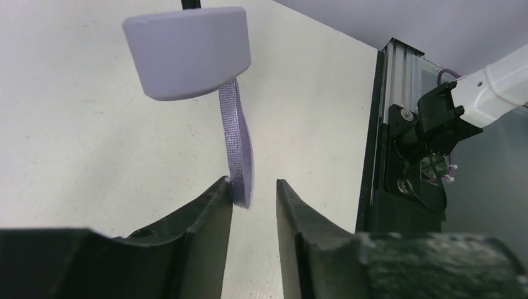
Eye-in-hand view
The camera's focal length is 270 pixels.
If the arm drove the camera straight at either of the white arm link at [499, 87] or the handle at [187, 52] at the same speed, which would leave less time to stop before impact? the handle
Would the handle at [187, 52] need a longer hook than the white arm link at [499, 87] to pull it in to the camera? no
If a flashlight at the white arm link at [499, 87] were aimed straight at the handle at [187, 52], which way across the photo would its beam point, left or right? left
